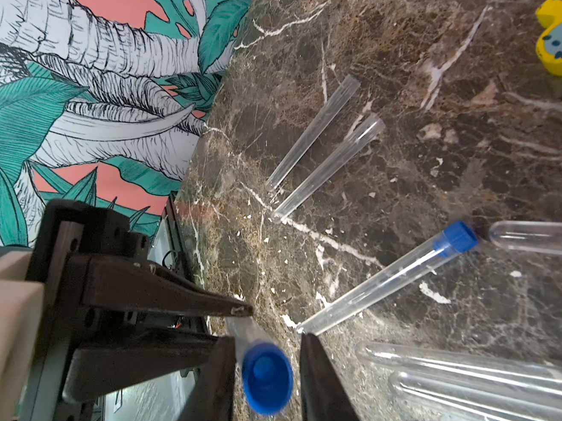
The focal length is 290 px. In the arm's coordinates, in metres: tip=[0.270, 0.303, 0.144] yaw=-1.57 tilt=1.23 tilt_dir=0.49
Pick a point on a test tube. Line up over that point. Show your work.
Test tube: at (455, 239)
Where the gripper would land: (264, 348)
Gap right in the image ≈ 0.026 m
Gap up in the image ≈ 0.053 m
Image right, in the arm's axes = (cos(yaw), sin(yaw)) = (cos(-1.57), sin(-1.57)) = (0.001, -1.000)
Image up, in the arm's axes = (-sin(yaw), cos(yaw)) = (1.000, 0.001)
Move = gap right × image right + gap up × image up = 0.026 × (0.001, -1.000) + 0.053 × (1.000, 0.001) = (0.053, -0.026) m
New position = tip + move = (0.270, 0.303) + (0.053, -0.026) = (0.323, 0.277) m
Length of the move = √(0.053² + (-0.026)²) = 0.059 m
Lined up before moving (within 0.02 m)? 0.059 ≥ 0.02, so no
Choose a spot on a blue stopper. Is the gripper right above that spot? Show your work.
Blue stopper: at (264, 366)
Where the gripper would land: (264, 348)
Gap right in the image ≈ -0.006 m
Gap up in the image ≈ -0.005 m
Image right, in the arm's axes = (cos(yaw), sin(yaw)) = (cos(-1.57), sin(-1.57)) = (0.001, -1.000)
Image up, in the arm's axes = (-sin(yaw), cos(yaw)) = (1.000, 0.001)
Move = gap right × image right + gap up × image up = -0.006 × (0.001, -1.000) + (-0.005) × (1.000, 0.001) = (-0.005, 0.006) m
New position = tip + move = (0.270, 0.303) + (-0.005, 0.006) = (0.265, 0.309) m
Length of the move = √((-0.005)² + 0.006²) = 0.008 m
Lined up (within 0.02 m)? 0.008 < 0.02, so yes
